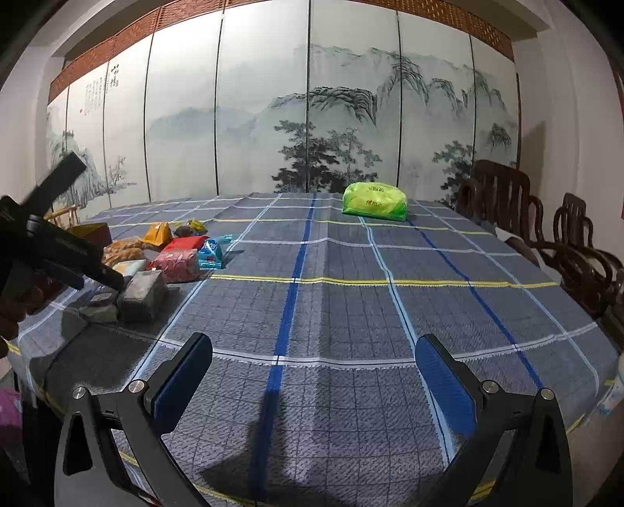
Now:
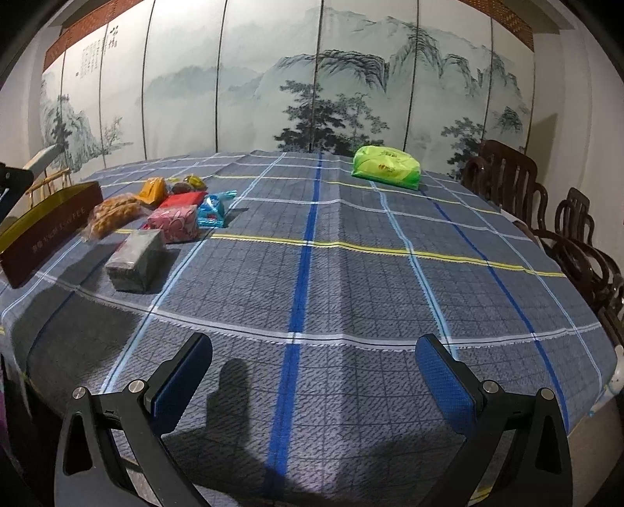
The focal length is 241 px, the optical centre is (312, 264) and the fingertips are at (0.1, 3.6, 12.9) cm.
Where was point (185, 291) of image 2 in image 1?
[188, 323]
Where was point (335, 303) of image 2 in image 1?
[314, 331]
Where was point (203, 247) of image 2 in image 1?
[203, 286]
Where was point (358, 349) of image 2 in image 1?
[332, 369]
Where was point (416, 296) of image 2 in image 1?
[392, 321]
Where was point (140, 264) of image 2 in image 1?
[147, 298]
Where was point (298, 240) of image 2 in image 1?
[287, 278]
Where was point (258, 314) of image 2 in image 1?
[249, 341]
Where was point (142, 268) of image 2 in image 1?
[150, 302]
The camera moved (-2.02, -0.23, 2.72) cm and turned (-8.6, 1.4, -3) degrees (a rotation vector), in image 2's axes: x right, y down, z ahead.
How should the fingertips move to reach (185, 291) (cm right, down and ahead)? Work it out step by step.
Same point in image 1: (188, 323)
Lens distortion: too large to triangulate
Depth by eye ≈ 16.2 cm
Right of the camera ≈ -9.6 cm
Down from the camera ≈ 2.0 cm
Offset = (right, down, depth) - fingertips = (-9.6, 2.0, 16.2) - (0.1, 3.6, 12.9) = (-9.7, -1.6, 3.3) cm
Between the fingers? no
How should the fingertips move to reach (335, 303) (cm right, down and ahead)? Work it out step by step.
Same point in image 1: (314, 331)
Lens distortion: small
Without the rotation = (314, 331) rotated by (8.6, -1.4, 3) degrees = (306, 293)
Shift in x = 306 - 335 = -29 px
Pixels from centre = 306 - 312 = -6 px
Depth = (focal length × move right - pixels from centre × move ahead) / shift = (241 × (-2.02) - (-6) × 2.72) / (-29) = (-486.82 - (-16.32)) / (-29) = -470.5 / (-29) = 16.2 cm
Right of the camera = (x - centre x) × depth / focal length = (335 - 312) × 16.2 / 241 = 1.5 cm
Down from the camera = (y - centre y) × depth / focal length = (303 - 264) × 16.2 / 241 = 2.6 cm
Offset = (right, down, depth) - fingertips = (1.5, 2.6, 16.2) - (0.1, 3.6, 12.9) = (1.4, -1.0, 3.3) cm
Between the fingers? no
